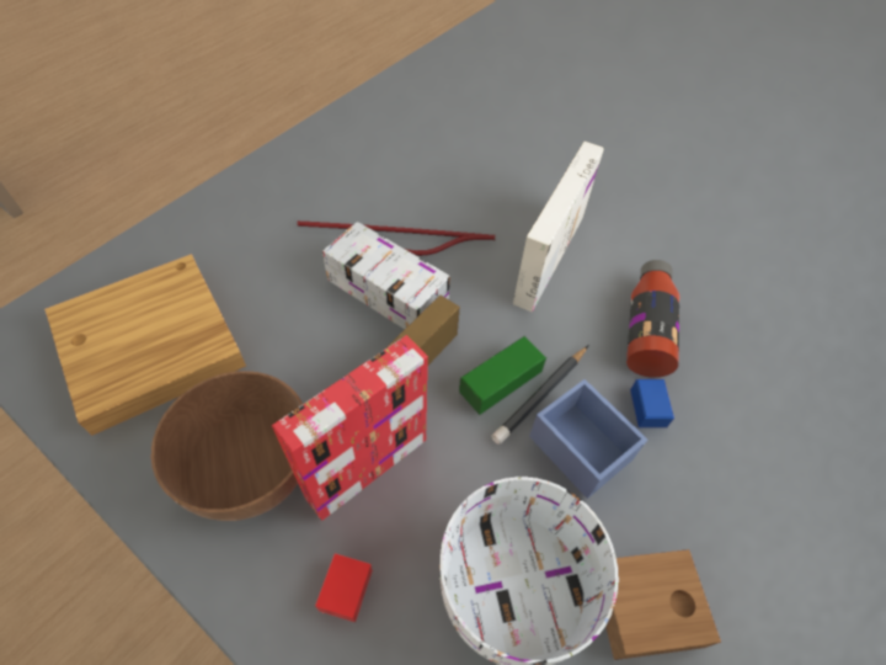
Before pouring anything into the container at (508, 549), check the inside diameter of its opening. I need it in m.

0.11

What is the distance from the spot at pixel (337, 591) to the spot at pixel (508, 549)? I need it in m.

0.13

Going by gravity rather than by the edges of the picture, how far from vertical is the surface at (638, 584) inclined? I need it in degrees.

90

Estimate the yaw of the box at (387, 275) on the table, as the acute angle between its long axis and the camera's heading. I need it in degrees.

56

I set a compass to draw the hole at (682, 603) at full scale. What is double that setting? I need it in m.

0.02

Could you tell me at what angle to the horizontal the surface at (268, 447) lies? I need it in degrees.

0

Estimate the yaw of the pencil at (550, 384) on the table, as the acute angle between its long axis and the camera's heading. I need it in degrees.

41

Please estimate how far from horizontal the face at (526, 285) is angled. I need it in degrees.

90

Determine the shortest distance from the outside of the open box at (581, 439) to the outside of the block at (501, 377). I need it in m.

0.04

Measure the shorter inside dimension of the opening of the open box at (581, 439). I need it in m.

0.05

